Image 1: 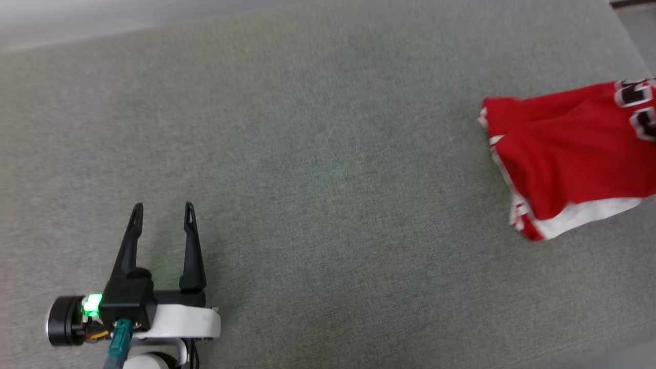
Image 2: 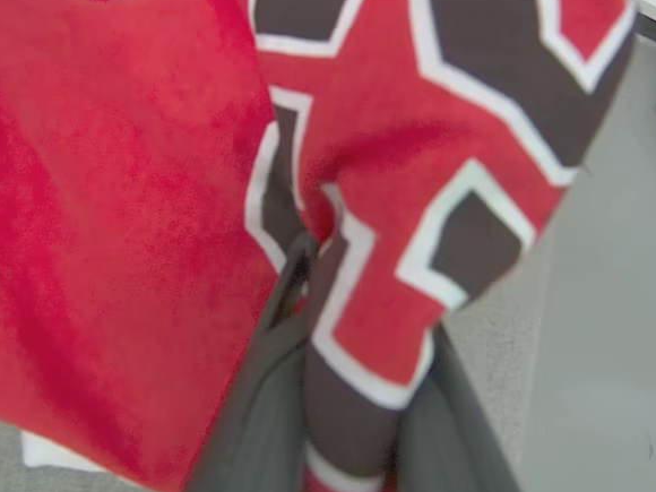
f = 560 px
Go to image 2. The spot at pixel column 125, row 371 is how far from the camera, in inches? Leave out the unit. 5.1
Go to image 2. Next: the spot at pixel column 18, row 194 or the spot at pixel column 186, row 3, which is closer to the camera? spot at pixel column 186, row 3
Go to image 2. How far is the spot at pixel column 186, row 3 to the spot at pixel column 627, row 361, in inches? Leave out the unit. 32.1
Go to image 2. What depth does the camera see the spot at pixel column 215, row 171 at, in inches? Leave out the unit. 4.4
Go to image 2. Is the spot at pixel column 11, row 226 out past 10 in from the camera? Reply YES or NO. NO
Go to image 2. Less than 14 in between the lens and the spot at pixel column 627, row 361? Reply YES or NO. NO
